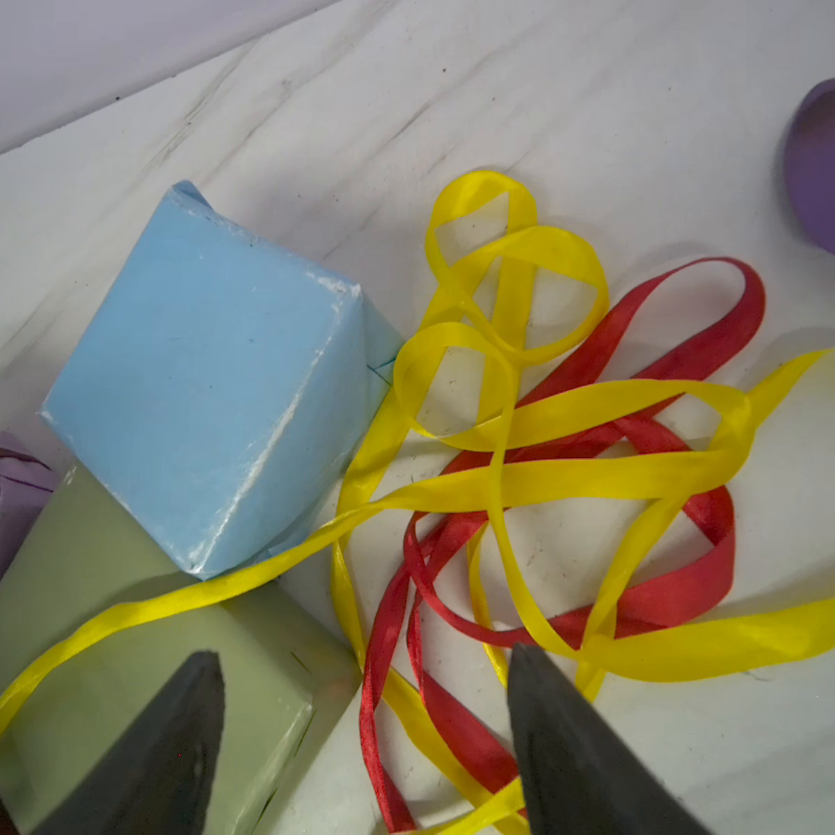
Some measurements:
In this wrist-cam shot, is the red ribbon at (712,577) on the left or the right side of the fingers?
right

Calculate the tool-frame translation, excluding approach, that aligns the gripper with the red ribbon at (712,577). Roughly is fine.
right: 0.14 m / down: 0.05 m

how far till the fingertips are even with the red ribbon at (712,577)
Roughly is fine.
0.08 m

